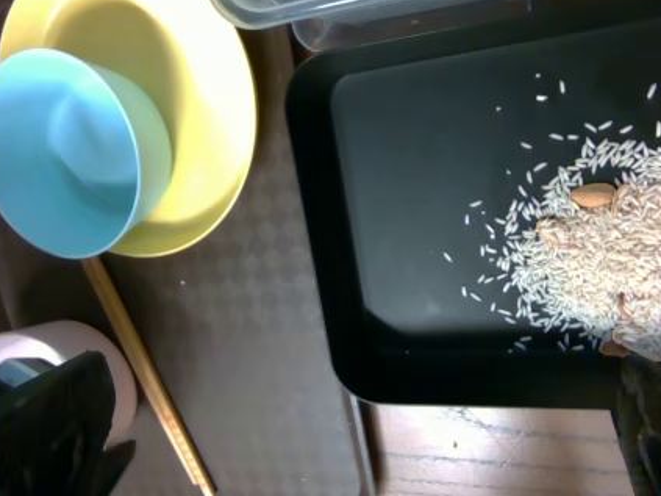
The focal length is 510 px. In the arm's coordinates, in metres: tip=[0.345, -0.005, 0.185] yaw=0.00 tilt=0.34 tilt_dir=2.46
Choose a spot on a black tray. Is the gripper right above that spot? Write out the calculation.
Black tray: pixel (403, 136)
Going straight down, the gripper lands at: (454, 203)
Offset right in the image ≈ -0.029 m
Offset up in the image ≈ 0.035 m
Image right, in the arm's axes = (cos(yaw), sin(yaw)) = (cos(0.00), sin(0.00)) = (1.000, 0.000)
Image up, in the arm's axes = (-sin(yaw), cos(yaw)) = (0.000, 1.000)
Move = offset right · image right + offset up · image up = -0.029 · (1.000, 0.000) + 0.035 · (0.000, 1.000) = (-0.029, 0.035) m
Goal = tip + move = (0.345, -0.005) + (-0.029, 0.035) = (0.316, 0.030) m
Length of the move = √((-0.029)² + 0.035²) = 0.045 m
Lined up (within 0.02 m)? 0.045 ≥ 0.02, so no
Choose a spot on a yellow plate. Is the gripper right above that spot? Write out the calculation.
Yellow plate: pixel (113, 5)
Going straight down, the gripper lands at: (454, 203)
Offset right in the image ≈ -0.208 m
Offset up in the image ≈ 0.111 m
Image right, in the arm's axes = (cos(yaw), sin(yaw)) = (cos(0.00), sin(0.00)) = (1.000, 0.000)
Image up, in the arm's axes = (-sin(yaw), cos(yaw)) = (0.000, 1.000)
Move = offset right · image right + offset up · image up = -0.208 · (1.000, 0.000) + 0.111 · (0.000, 1.000) = (-0.208, 0.111) m
Goal = tip + move = (0.345, -0.005) + (-0.208, 0.111) = (0.137, 0.106) m
Length of the move = √((-0.208)² + 0.111²) = 0.236 m
Lined up (within 0.02 m)? 0.236 ≥ 0.02, so no
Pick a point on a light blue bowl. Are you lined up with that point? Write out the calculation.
Light blue bowl: pixel (74, 158)
Going straight down, the gripper lands at: (454, 203)
Offset right in the image ≈ -0.254 m
Offset up in the image ≈ 0.016 m
Image right, in the arm's axes = (cos(yaw), sin(yaw)) = (cos(0.00), sin(0.00)) = (1.000, 0.000)
Image up, in the arm's axes = (-sin(yaw), cos(yaw)) = (0.000, 1.000)
Move = offset right · image right + offset up · image up = -0.254 · (1.000, 0.000) + 0.016 · (0.000, 1.000) = (-0.254, 0.016) m
Goal = tip + move = (0.345, -0.005) + (-0.254, 0.016) = (0.091, 0.011) m
Length of the move = √((-0.254)² + 0.016²) = 0.255 m
Lined up (within 0.02 m)? 0.255 ≥ 0.02, so no
